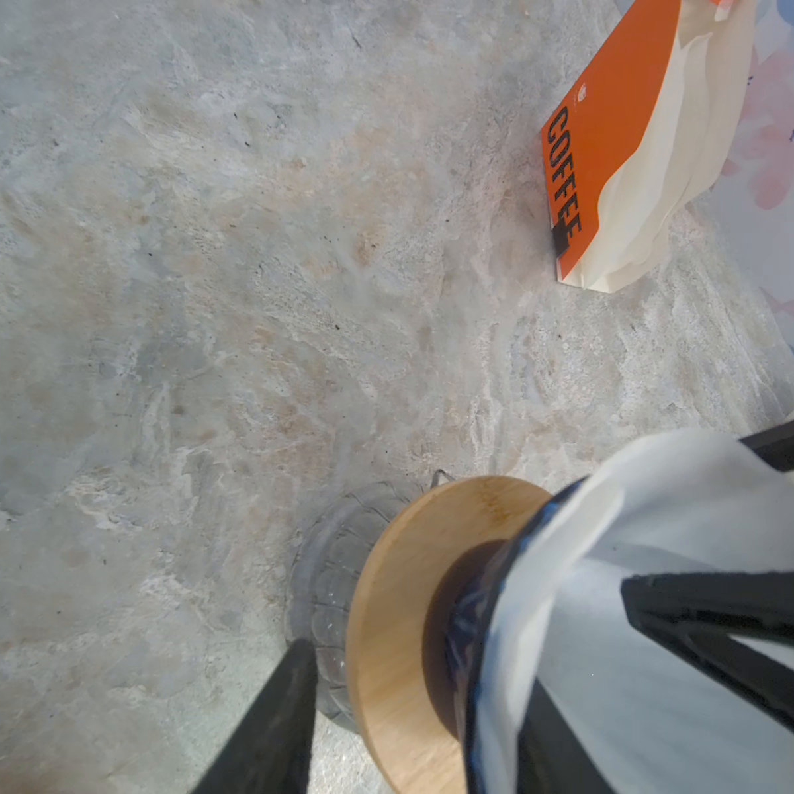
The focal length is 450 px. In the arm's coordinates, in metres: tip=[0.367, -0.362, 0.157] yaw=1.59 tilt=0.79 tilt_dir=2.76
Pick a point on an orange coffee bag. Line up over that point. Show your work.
Orange coffee bag: at (611, 151)
Going straight down, the gripper lands at: (352, 627)
Offset right in the image ≈ 0.176 m
Offset up in the image ≈ 0.245 m
Image right, in the arm's axes = (cos(yaw), sin(yaw)) = (cos(1.59), sin(1.59)) = (-0.019, 1.000)
Image up, in the arm's axes = (-sin(yaw), cos(yaw)) = (-1.000, -0.019)
Move = offset right · image right + offset up · image up = 0.176 · (-0.019, 1.000) + 0.245 · (-1.000, -0.019) = (-0.248, 0.171) m
Goal = tip + move = (0.367, -0.362) + (-0.248, 0.171) = (0.119, -0.191) m
Distance to move = √((-0.248)² + 0.171²) = 0.301 m
Lined up before the move (within 0.02 m)? 0.301 ≥ 0.02, so no
